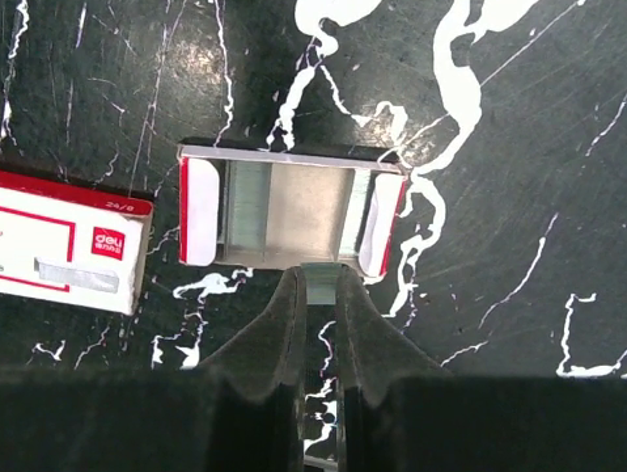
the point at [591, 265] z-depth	0.189 m.
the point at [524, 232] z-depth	0.180 m.
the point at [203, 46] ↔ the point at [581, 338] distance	0.183 m.
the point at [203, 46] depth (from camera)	0.142 m.
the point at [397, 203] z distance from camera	0.160 m.
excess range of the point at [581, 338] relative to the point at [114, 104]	0.059 m.
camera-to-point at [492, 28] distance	0.143 m.
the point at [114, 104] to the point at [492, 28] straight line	0.112 m.
